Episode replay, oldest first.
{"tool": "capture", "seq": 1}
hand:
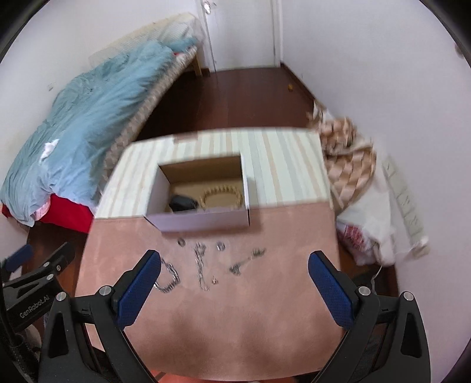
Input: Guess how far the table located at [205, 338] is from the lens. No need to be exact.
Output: 9 inches.
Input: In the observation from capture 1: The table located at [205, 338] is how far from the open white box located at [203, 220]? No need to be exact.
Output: 8 inches.
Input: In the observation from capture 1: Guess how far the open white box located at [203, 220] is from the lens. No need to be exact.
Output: 12 inches.
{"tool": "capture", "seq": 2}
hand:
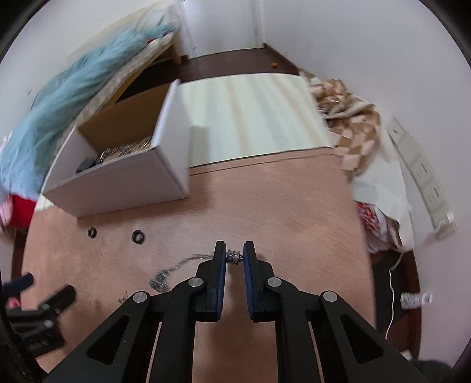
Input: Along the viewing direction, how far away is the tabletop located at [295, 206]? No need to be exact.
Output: 6 inches.
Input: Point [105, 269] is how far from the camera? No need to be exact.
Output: 6 inches.
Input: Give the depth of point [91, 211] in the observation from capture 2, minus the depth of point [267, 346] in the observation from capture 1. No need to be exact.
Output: -2 inches.
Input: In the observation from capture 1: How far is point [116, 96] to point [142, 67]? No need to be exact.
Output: 16 inches.
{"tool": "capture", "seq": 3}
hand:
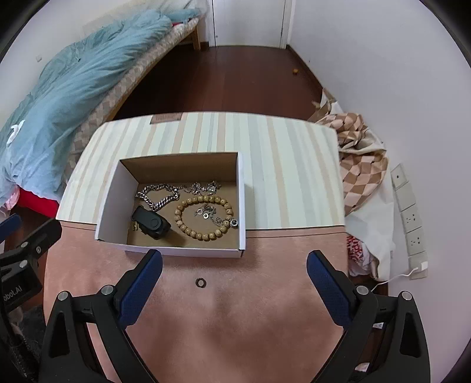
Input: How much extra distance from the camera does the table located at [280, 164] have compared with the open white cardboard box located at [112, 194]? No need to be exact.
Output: 4 inches.
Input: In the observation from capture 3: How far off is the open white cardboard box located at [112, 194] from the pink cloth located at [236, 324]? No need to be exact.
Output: 9 inches.
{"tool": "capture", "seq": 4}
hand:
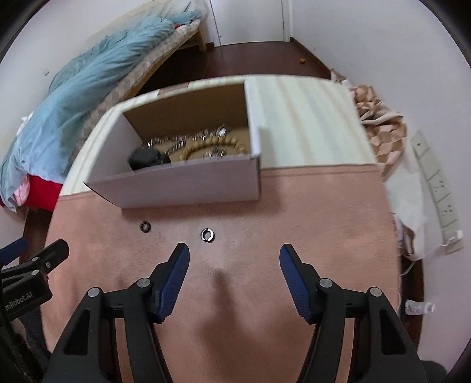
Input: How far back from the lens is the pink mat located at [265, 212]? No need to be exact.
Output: 7 inches.
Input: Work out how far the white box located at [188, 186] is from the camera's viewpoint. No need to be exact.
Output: 6 inches.
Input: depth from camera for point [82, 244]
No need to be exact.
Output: 8 inches.
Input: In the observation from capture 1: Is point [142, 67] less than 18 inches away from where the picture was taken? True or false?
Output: False.
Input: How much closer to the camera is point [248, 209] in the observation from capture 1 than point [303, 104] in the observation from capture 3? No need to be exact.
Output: 31 inches.
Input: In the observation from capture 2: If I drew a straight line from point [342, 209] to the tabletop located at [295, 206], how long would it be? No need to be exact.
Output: 2 inches.
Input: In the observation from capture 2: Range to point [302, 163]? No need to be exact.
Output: 7 inches.
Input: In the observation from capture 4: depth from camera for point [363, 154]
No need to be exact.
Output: 8 inches.
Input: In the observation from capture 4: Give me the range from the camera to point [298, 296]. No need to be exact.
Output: 3 inches.
